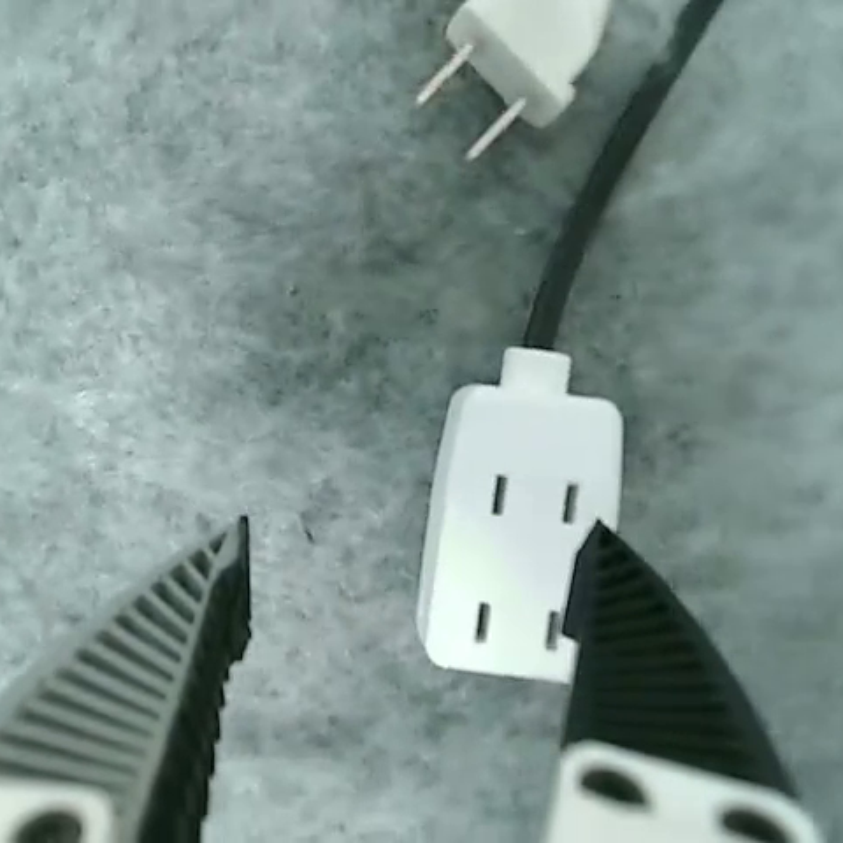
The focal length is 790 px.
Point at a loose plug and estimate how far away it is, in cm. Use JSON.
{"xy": [520, 53], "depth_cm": 13.0}
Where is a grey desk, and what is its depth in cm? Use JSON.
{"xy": [39, 264], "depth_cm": 15.0}
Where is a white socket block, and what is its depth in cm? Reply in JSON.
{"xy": [520, 529], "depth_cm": 13.2}
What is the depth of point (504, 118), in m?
0.140
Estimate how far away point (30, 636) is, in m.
0.161
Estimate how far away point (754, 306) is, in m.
0.145
